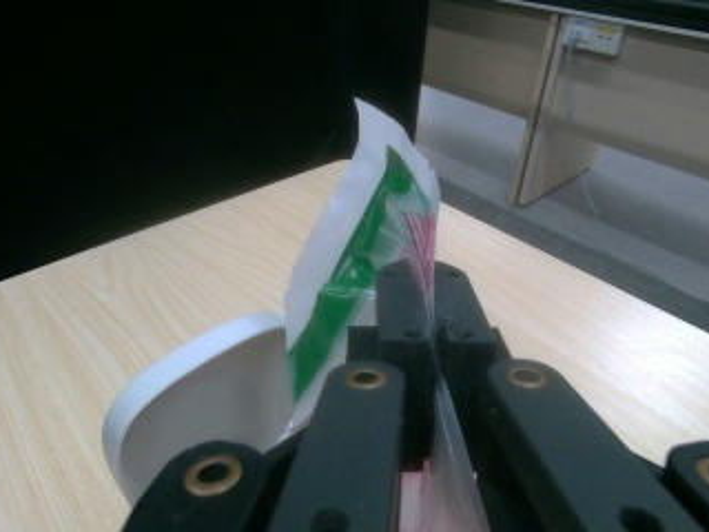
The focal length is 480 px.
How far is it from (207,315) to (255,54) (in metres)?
0.788

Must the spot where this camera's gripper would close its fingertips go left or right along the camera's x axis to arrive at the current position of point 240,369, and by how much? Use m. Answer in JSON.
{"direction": "left", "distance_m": 0.050}

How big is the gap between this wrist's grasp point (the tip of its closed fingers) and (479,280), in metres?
0.374

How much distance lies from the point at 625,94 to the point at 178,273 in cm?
157.1

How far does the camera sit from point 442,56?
6.226 ft

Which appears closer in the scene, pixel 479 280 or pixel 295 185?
pixel 479 280

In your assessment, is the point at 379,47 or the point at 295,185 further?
the point at 379,47

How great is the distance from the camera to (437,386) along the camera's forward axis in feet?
0.267

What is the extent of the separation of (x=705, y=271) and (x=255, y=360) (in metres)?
1.979

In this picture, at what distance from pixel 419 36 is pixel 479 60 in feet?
1.678

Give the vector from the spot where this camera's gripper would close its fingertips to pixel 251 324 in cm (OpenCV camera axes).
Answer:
(-4.5, 1.2, 4.2)

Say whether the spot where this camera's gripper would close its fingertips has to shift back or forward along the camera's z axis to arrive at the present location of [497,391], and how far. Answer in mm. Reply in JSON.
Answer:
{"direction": "back", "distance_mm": 47}

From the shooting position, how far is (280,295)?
0.443 meters

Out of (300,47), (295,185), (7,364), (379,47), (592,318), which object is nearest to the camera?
(7,364)

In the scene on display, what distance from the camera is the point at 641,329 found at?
0.417 metres

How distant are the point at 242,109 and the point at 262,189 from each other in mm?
547

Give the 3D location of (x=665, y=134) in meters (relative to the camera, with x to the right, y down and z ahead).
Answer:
(0.992, -0.420, 1.491)

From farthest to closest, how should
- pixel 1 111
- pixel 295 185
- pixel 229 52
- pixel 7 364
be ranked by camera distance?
pixel 229 52, pixel 1 111, pixel 295 185, pixel 7 364

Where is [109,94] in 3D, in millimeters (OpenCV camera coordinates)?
(-419, -294, 836)

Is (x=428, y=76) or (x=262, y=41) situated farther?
(x=428, y=76)

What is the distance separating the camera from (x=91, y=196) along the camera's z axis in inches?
35.32

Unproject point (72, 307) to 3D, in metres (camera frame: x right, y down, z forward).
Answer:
(-0.246, 0.036, 0.426)

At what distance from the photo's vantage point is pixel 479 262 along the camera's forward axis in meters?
0.491

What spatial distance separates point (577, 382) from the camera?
367 mm

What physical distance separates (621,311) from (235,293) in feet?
1.164

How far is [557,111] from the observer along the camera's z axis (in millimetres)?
1692

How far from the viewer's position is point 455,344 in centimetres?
8.0
